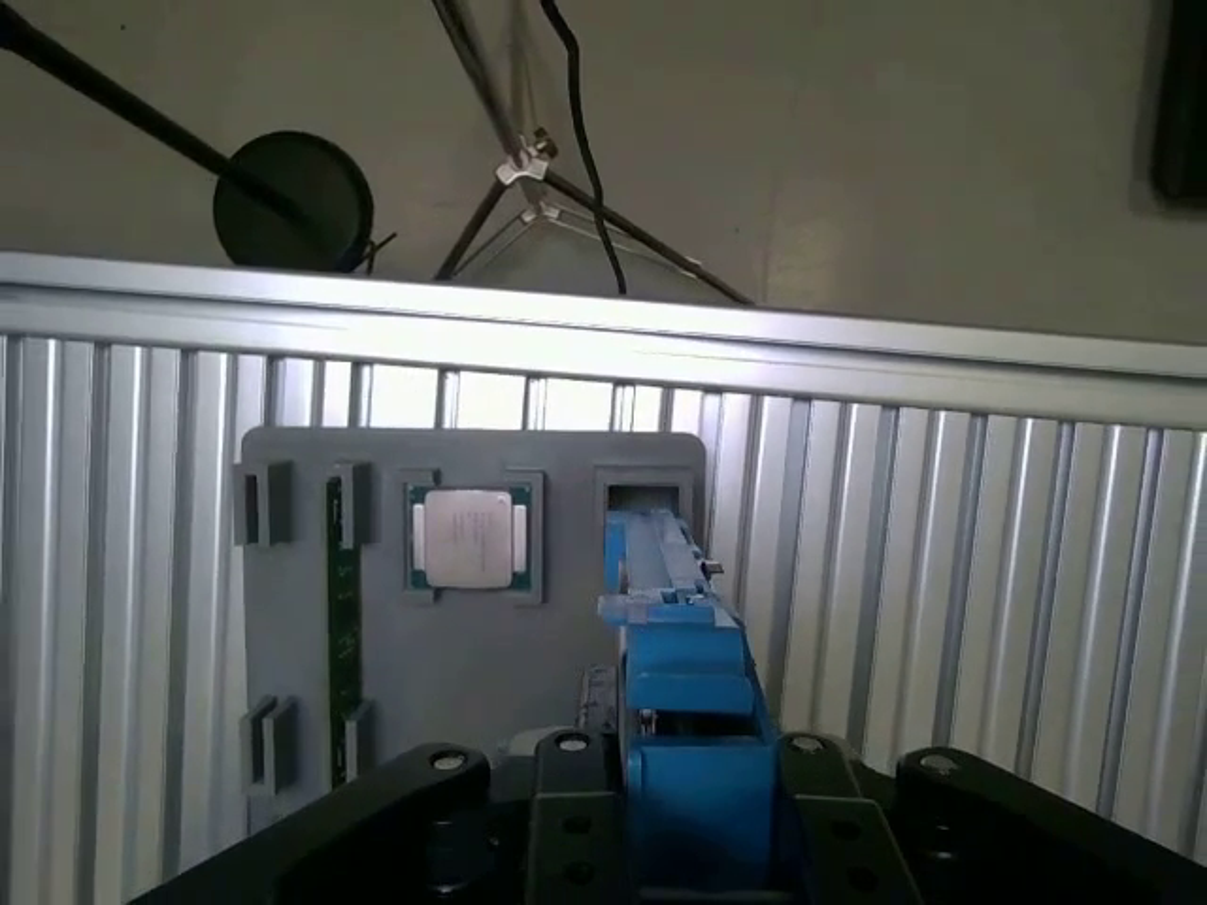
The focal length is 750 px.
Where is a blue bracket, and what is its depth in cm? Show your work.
Pixel: (698, 730)
Opposite edges: (621, 708), (759, 689)
Size in the image = √((759 - 621)² + (708 - 689)²) = 139 px
Real size ≈ 2.3 cm
Distance = focal length · real size / size in the image = 750 · 2.3 / 139 = 12.4 cm
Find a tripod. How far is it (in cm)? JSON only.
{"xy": [530, 168], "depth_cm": 93.5}
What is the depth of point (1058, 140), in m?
1.11
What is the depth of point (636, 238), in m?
1.05
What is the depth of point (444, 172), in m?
1.12
